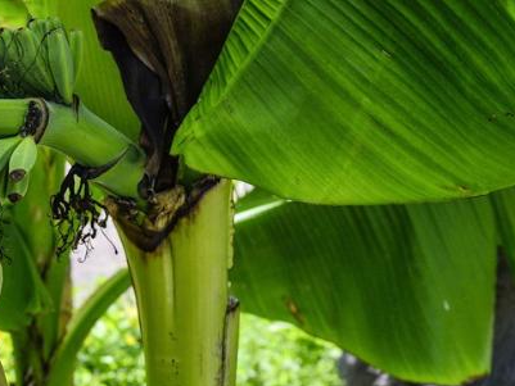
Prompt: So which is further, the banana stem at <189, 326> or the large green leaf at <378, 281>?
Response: the large green leaf

